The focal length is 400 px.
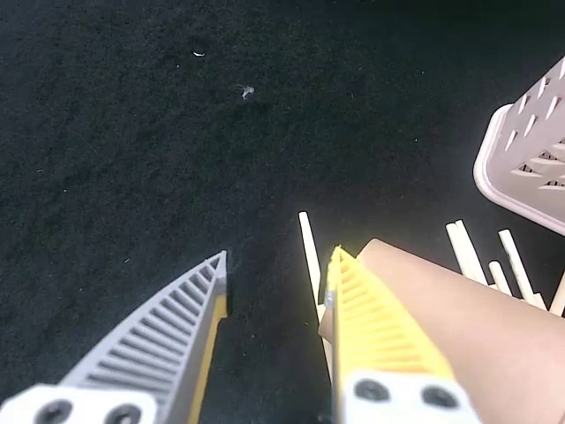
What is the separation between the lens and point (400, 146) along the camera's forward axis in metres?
0.243

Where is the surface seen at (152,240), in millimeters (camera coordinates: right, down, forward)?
(-65, 18, 217)

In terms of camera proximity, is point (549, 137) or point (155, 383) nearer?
point (155, 383)

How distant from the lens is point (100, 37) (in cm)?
26.0

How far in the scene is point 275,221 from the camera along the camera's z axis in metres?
0.224

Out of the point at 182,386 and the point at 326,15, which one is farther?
the point at 326,15

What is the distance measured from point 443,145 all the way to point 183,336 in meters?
0.207

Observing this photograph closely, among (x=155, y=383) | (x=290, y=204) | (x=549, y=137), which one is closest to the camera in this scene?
(x=155, y=383)

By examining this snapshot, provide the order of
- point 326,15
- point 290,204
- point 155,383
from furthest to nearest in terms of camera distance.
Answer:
1. point 326,15
2. point 290,204
3. point 155,383

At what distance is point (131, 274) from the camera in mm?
210

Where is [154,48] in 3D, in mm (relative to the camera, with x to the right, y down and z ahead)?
(-76, -102, 259)

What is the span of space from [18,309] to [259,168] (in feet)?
0.475

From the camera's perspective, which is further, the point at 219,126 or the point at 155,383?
the point at 219,126

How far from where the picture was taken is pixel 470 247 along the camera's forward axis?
0.223 meters

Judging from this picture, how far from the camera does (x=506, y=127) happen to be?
0.230 m

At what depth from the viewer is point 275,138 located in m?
0.241

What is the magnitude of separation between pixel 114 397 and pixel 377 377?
0.049 m

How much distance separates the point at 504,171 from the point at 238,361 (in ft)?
0.565

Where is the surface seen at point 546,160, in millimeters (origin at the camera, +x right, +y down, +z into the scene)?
(131, -22, 192)

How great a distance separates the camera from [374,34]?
0.888 feet

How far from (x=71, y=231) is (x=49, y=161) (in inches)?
1.80

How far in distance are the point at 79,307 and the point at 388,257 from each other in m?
0.153

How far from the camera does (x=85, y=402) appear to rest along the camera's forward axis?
0.228ft
